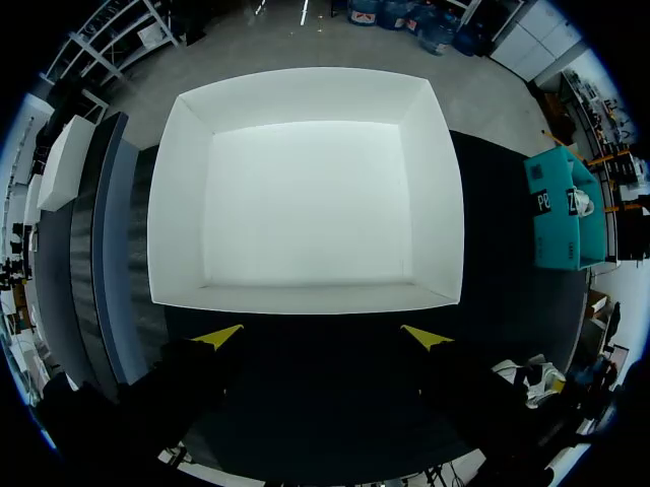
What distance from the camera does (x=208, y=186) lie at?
0.346m

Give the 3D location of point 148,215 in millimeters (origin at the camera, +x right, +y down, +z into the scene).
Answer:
(-219, -42, 202)

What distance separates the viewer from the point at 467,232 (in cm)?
34.8

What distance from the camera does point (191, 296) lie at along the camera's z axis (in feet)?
0.837

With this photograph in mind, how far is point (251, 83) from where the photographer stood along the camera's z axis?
0.748 feet

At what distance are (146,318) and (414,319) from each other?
569 mm

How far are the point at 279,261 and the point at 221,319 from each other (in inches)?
6.19

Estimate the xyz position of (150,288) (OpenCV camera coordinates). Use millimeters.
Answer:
(-216, 50, 202)

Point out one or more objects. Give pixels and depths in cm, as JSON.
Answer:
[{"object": "white box", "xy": [306, 298], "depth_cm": 26.5}]

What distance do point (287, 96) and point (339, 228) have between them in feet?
0.766

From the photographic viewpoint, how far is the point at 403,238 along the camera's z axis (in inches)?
13.64

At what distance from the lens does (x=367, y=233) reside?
347 mm

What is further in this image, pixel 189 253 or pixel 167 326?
pixel 167 326

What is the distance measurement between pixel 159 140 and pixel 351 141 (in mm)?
440

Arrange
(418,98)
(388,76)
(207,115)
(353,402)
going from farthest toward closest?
(353,402), (207,115), (418,98), (388,76)

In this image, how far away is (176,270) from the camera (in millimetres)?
259

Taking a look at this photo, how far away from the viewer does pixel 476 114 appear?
0.346 metres

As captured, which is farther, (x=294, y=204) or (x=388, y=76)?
(x=294, y=204)
